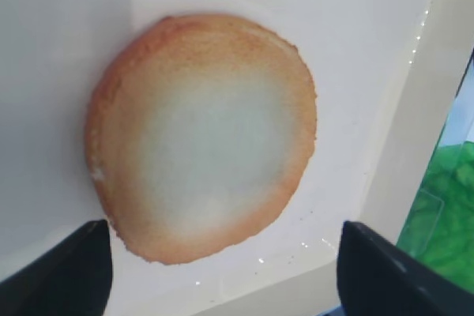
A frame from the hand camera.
(1) How far forward until the jaws are level with the white tray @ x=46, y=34 in centimeters? Just the number.
Solution: 1.4
(2) wrist camera vertical offset from the gripper axis to the white tray
Report lengths in centimeters. Just the number. Positive means down.
Solution: -5.9
(3) Could you work out how far sideways the hand has to go to line up with the white tray in centimeters? Just the number. Count right as positive.
Solution: -5.1
